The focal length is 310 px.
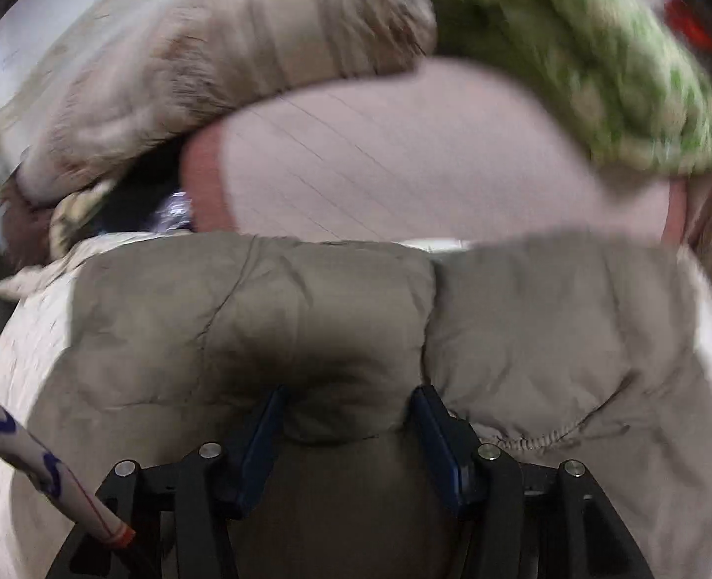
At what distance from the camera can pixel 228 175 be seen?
1.079 feet

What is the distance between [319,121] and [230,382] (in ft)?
0.968

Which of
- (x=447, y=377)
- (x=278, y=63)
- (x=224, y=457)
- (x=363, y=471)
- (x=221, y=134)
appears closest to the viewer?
(x=224, y=457)

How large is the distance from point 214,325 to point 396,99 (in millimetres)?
305

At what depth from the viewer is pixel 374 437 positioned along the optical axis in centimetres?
11.0

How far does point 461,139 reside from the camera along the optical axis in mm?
287

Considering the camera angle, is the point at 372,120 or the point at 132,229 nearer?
the point at 372,120

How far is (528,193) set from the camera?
0.969 feet

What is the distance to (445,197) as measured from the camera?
12.34 inches

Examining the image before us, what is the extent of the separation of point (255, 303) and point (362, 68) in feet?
1.017

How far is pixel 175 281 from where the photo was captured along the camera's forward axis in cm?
12.5

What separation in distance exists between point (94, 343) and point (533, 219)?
0.406 m

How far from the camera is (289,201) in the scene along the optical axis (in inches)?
13.20

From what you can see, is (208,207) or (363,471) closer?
(363,471)

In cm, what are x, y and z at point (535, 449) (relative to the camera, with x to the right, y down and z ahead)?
(7.8, 6.7, 10.1)

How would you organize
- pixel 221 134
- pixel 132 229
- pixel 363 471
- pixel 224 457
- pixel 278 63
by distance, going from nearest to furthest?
pixel 224 457
pixel 363 471
pixel 278 63
pixel 221 134
pixel 132 229

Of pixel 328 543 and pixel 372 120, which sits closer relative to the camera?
pixel 328 543

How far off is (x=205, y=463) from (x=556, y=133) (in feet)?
1.358

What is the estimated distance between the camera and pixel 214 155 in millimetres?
326

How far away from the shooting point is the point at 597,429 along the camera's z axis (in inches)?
3.92

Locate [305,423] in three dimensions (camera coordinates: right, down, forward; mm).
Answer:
(-19, 51, 108)

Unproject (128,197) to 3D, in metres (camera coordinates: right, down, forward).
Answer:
(-0.394, -0.171, 0.405)

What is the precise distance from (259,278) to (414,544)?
0.123 metres
